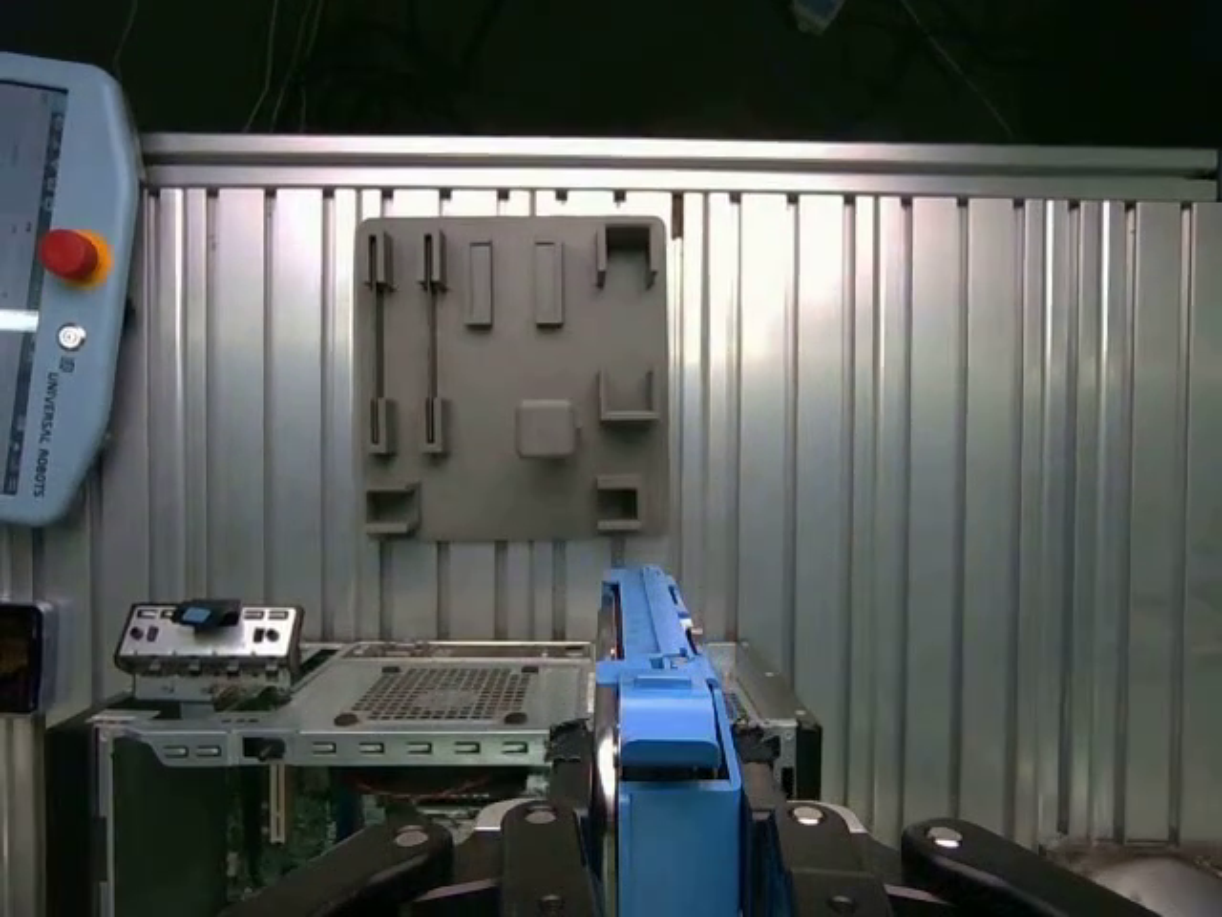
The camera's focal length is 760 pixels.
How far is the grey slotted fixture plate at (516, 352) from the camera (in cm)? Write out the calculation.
True size ≈ 21.6 cm
Opposite edges: (510, 218), (514, 539)
Size in pixels = sqrt((514 - 510)^2 + (539 - 218)^2) = 321 px
Distance = focal length * true size / size in pixels = 760 * 21.6 / 321 = 51.1 cm
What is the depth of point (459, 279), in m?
0.506
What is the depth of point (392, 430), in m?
0.497
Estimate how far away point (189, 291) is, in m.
0.512
